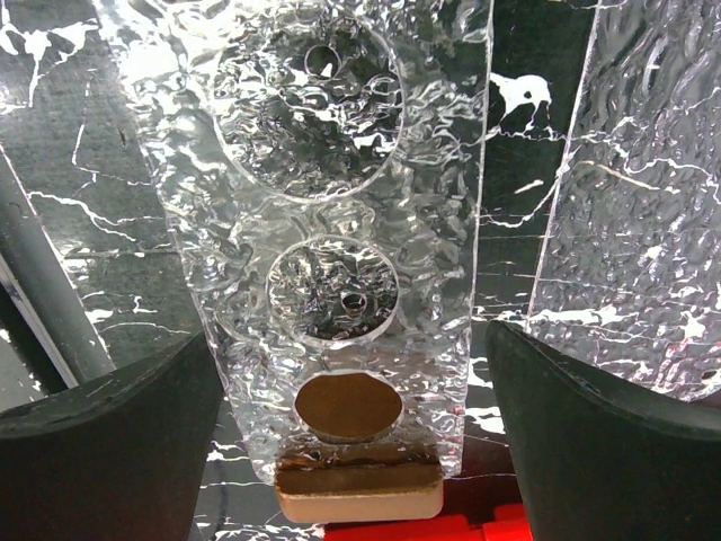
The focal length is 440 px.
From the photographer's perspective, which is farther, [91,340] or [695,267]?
[91,340]

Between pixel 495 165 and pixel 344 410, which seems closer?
pixel 344 410

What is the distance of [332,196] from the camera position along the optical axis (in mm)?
100

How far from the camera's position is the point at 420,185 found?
0.324ft

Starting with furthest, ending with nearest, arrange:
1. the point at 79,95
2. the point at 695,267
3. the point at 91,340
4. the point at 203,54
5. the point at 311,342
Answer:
the point at 91,340 > the point at 695,267 > the point at 79,95 > the point at 311,342 > the point at 203,54

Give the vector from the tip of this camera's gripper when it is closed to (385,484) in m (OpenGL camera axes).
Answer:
(0.009, -0.052, -0.002)

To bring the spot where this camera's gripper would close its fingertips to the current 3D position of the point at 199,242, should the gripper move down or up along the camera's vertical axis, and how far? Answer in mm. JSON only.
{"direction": "up", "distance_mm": 27}

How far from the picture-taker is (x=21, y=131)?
0.527 ft

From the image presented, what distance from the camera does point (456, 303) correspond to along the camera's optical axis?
116 millimetres

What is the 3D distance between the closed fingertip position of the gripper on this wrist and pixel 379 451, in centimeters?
4.2

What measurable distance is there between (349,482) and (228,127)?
4.78 inches

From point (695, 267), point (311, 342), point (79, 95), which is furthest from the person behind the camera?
point (695, 267)

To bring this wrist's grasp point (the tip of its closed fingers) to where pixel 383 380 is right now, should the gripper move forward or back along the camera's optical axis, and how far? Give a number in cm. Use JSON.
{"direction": "back", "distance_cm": 1.8}

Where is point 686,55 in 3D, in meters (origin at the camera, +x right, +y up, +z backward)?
(0.107, 0.073, -0.145)

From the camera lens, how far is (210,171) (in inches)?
3.81

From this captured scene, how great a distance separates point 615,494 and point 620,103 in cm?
13.4

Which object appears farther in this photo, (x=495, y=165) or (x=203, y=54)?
(x=495, y=165)

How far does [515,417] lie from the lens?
0.122 m

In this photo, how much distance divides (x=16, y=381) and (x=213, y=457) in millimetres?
113

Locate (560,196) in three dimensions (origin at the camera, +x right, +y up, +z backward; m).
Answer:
(0.077, 0.031, -0.173)

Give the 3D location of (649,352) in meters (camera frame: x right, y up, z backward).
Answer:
(0.141, -0.038, -0.217)

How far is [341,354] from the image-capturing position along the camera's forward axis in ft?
0.410

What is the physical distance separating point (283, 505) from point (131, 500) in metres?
0.080

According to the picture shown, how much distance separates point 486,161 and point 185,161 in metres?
0.112

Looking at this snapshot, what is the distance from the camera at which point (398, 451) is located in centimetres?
15.2

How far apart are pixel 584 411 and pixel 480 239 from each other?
0.354 feet

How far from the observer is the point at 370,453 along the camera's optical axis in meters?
0.153
